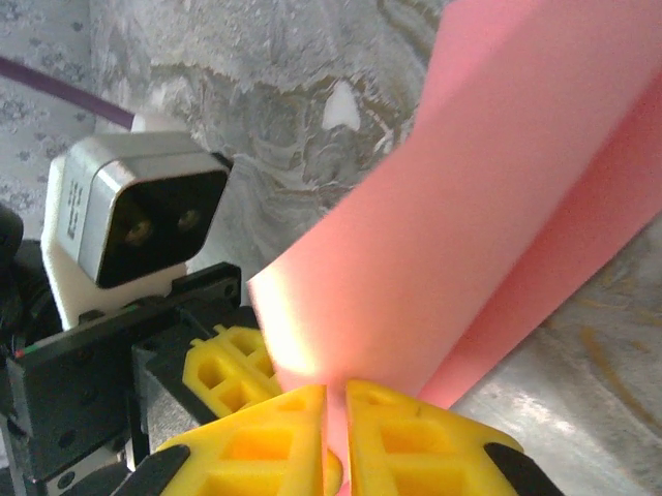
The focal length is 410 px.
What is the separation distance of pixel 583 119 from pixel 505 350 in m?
0.057

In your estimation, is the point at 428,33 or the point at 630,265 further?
the point at 428,33

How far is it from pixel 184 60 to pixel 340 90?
17.1 cm

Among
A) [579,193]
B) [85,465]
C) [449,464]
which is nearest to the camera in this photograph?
[449,464]

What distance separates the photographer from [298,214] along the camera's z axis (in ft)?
0.570

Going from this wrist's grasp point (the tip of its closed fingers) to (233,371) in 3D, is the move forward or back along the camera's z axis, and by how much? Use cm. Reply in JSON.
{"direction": "forward", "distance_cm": 4.2}

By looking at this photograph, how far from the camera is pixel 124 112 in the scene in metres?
0.159

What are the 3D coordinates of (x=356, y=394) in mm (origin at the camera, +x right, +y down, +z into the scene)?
(5, 30, 83)

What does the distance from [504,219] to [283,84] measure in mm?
126

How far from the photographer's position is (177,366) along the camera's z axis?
12.9 cm

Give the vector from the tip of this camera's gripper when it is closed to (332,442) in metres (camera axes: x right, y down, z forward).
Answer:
(-0.001, 0.022, 0.025)

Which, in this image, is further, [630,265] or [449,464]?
[630,265]

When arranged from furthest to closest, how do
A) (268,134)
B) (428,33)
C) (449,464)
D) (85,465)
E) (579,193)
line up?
1. (268,134)
2. (85,465)
3. (428,33)
4. (579,193)
5. (449,464)

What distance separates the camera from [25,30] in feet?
1.636

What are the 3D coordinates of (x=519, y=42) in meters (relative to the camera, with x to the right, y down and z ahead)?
(0.037, -0.040, 0.079)

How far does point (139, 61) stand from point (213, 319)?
0.303m

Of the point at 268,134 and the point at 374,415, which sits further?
the point at 268,134

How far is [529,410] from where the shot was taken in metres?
0.100

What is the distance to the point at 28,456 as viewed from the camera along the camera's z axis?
0.122 meters

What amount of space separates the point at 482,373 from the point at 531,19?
3.28 inches

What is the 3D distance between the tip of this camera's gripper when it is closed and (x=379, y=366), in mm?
13

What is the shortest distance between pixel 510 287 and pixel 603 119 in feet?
0.128

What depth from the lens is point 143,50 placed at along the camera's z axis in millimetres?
341

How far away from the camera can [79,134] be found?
55.8 cm

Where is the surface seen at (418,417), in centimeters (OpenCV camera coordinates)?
(1.5, 3.0, 7.2)

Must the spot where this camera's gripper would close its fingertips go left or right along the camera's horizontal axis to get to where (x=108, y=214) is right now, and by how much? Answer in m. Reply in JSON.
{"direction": "left", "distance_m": 0.060}

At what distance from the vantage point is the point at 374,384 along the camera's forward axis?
0.087m
